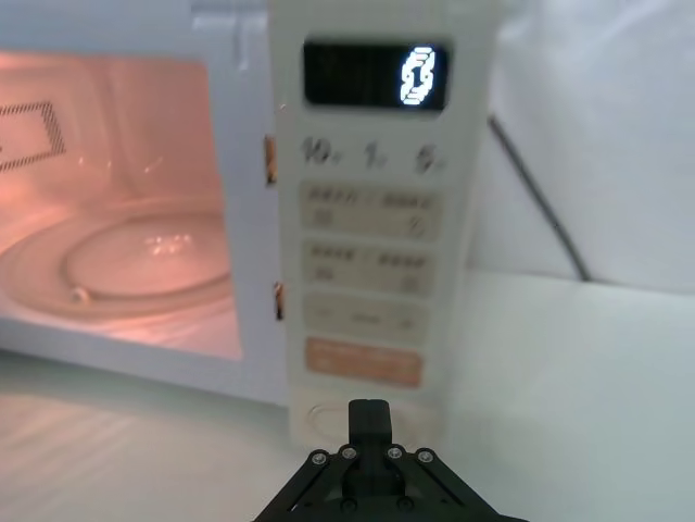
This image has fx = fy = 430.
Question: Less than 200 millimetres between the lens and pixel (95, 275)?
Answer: no

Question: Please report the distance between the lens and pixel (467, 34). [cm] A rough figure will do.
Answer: 14 centimetres

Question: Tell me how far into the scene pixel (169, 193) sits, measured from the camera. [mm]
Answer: 526 millimetres

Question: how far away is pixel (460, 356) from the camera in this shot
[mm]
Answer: 361 millimetres

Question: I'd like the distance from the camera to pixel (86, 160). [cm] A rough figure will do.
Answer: 49 centimetres

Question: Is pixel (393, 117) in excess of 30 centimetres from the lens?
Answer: no

